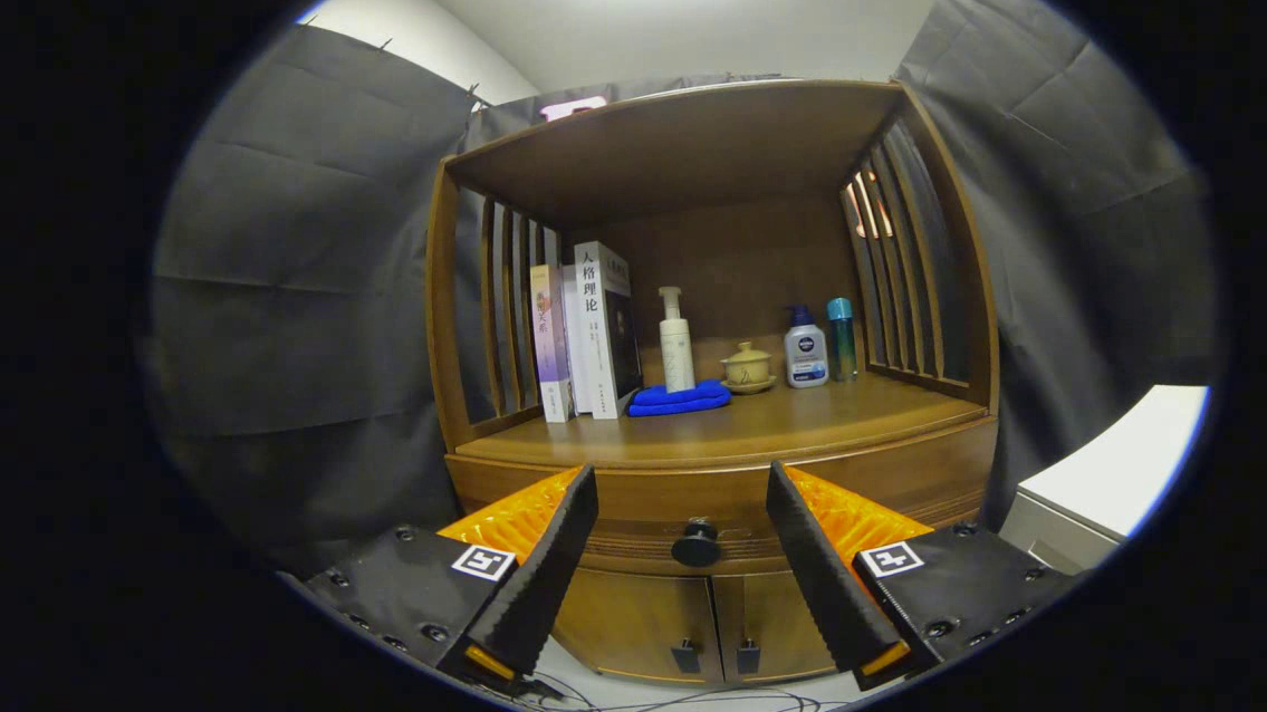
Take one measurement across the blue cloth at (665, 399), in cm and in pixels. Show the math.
True size ≈ 13.3 cm
Edges: (630, 404), (730, 392)
Size in the image = √((730 - 630)² + (404 - 392)²) = 101 px
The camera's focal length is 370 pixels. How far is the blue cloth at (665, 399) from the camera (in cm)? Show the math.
Distance = focal length × true size / size in the image = 370 × 13.3 / 101 = 48.7 cm
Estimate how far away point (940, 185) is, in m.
0.265
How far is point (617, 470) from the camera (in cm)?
28.0
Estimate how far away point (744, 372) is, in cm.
53.8
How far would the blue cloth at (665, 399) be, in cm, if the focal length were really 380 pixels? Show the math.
Distance = focal length × true size / size in the image = 380 × 13.3 / 101 = 50.0 cm
